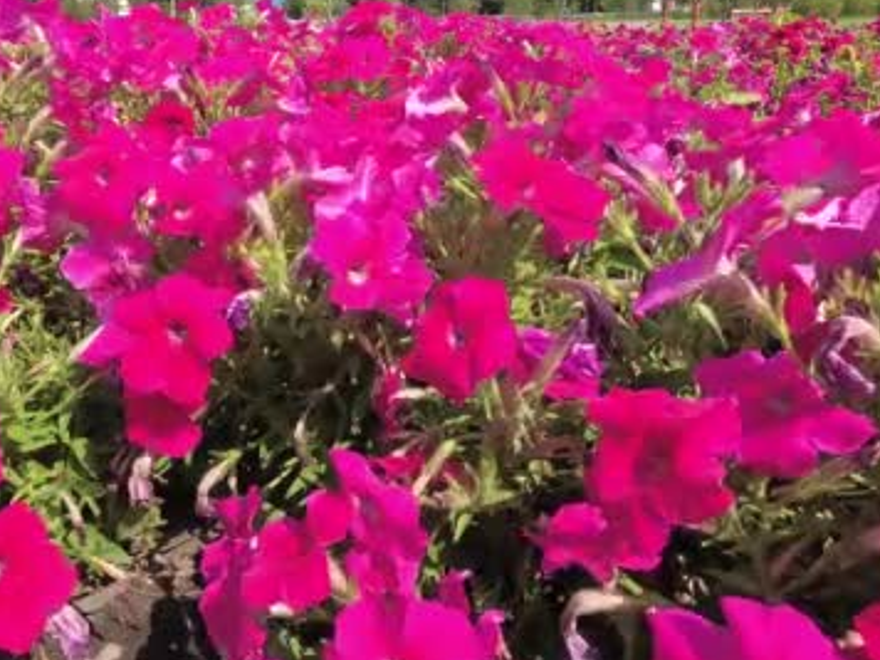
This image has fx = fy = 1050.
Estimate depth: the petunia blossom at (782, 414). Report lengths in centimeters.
42.7
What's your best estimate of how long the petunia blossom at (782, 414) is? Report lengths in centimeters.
7.0
